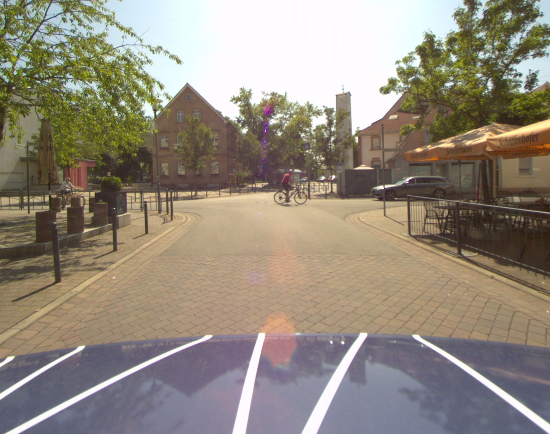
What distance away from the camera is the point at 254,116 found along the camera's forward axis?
43.5 metres

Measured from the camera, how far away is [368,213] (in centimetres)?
1421

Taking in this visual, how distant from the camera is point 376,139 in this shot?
130 feet

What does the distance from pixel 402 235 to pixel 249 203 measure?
10.6 meters

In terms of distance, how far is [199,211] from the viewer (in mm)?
14020

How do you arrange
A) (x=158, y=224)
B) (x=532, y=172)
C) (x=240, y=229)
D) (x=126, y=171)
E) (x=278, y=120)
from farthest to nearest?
(x=126, y=171) → (x=278, y=120) → (x=532, y=172) → (x=158, y=224) → (x=240, y=229)

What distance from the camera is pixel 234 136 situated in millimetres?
49057

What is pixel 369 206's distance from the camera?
53.9 ft

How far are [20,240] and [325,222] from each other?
8836mm

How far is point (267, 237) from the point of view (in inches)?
323

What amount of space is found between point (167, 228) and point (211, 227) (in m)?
1.40

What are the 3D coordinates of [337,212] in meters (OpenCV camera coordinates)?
(2.89, -0.24, 14.23)

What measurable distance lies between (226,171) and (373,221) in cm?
3441

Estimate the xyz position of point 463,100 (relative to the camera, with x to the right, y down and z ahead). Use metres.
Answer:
(5.58, -3.48, 8.83)

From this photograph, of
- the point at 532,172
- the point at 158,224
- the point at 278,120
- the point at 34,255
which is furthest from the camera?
the point at 278,120

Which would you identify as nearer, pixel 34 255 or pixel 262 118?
pixel 34 255

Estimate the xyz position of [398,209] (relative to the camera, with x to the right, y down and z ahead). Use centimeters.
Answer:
(619, -40, 1548)

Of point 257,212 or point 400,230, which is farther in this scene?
point 257,212

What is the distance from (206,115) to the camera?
42231 millimetres

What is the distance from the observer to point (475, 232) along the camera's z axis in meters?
6.83

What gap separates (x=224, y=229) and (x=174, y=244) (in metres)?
1.92

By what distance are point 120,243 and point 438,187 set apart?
58.0 ft

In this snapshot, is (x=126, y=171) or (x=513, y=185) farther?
(x=126, y=171)
